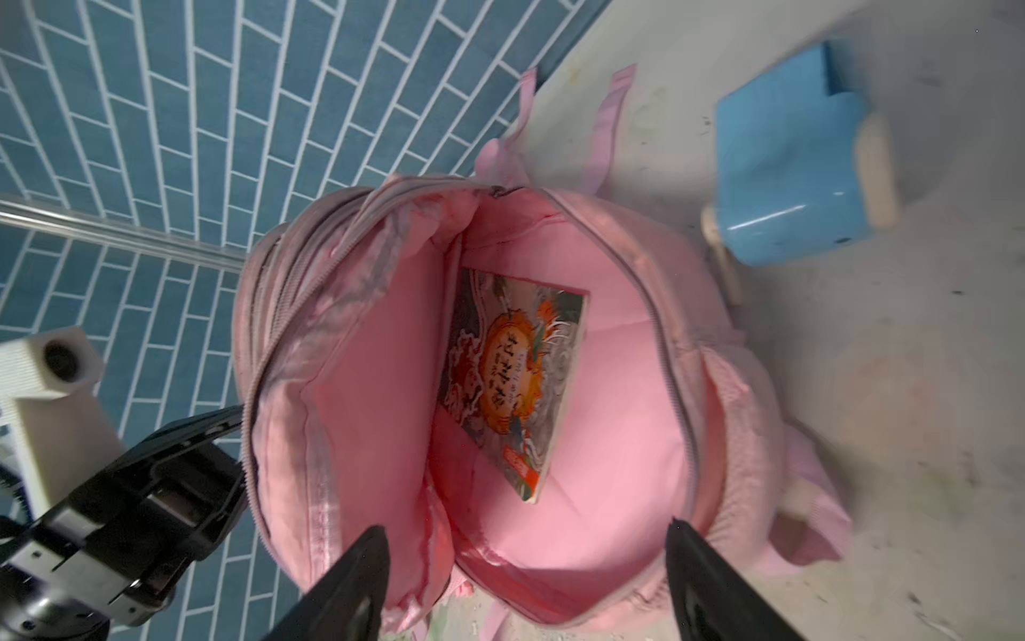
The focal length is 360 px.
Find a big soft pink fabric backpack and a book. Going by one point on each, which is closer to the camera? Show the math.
Big soft pink fabric backpack: pixel (550, 546), depth ≈ 24.8 cm
Book: pixel (514, 330), depth ≈ 31.2 cm
Depths: 24.8 < 31.2
Closer to the camera: big soft pink fabric backpack
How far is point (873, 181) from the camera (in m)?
0.151
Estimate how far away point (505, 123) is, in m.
0.526
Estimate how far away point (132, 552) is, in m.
0.170
